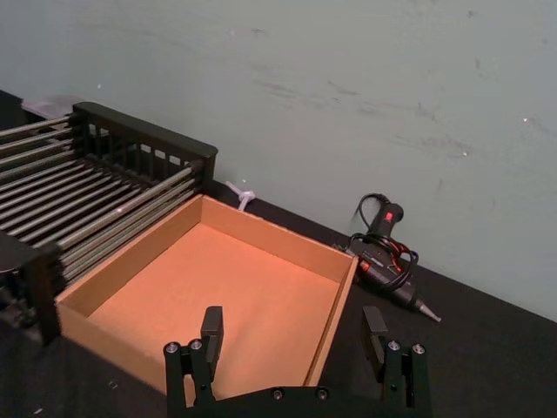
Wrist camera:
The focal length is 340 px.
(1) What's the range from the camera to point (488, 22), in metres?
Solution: 0.328 m
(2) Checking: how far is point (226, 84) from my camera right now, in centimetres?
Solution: 46.7 cm
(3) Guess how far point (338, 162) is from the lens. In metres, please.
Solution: 0.449 m
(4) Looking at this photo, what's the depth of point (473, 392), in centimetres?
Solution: 30.3 cm
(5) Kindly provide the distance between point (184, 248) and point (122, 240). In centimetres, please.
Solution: 8.3 cm
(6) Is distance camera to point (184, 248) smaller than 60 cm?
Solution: yes
